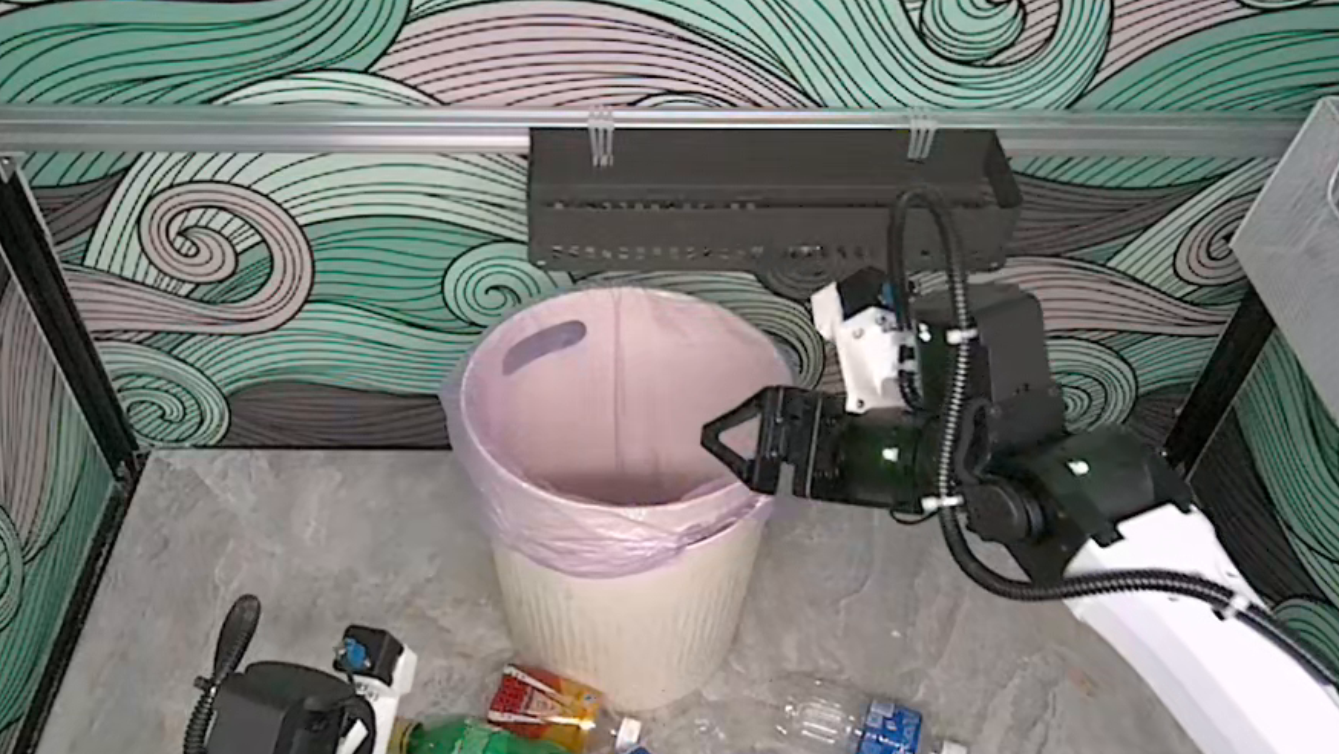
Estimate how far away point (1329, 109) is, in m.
0.885
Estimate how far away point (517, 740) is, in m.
0.963
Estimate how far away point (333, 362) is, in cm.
119.5
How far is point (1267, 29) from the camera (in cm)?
91.9
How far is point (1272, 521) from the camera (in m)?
1.116
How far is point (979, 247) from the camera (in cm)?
93.0
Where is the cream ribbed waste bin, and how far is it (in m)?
(674, 638), 0.931 m
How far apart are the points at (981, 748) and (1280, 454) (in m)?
0.445
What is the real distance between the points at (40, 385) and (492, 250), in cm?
47.4
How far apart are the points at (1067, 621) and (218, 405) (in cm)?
92.4
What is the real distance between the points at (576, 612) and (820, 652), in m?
0.290
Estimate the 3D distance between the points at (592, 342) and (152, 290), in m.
0.469
